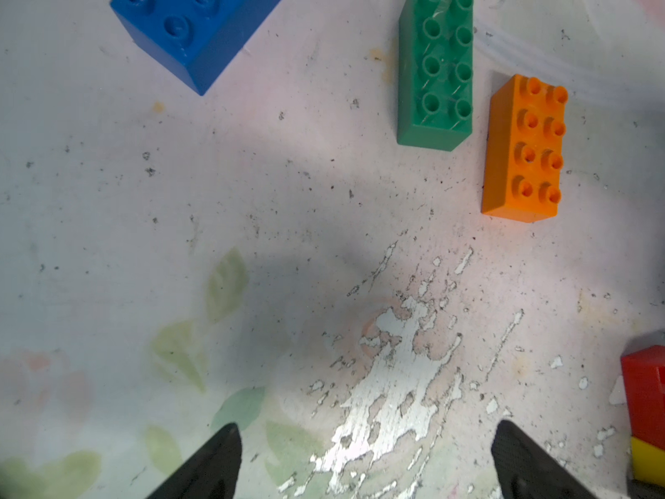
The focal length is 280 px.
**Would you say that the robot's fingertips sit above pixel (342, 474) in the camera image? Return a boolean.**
true

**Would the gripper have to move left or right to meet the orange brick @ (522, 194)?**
right

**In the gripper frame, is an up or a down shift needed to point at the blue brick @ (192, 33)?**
up

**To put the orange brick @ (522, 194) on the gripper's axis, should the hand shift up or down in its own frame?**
up

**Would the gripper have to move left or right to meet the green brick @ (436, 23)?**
right

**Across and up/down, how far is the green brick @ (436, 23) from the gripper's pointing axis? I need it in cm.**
right by 3.1 centimetres / up by 12.3 centimetres

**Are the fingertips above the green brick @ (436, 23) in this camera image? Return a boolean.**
false

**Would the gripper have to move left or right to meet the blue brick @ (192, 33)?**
left

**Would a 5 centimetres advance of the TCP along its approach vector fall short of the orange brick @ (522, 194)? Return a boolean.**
true

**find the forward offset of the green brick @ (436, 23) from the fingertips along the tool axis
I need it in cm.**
about 10.0 centimetres

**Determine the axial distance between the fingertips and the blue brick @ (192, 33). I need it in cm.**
about 7.4 centimetres

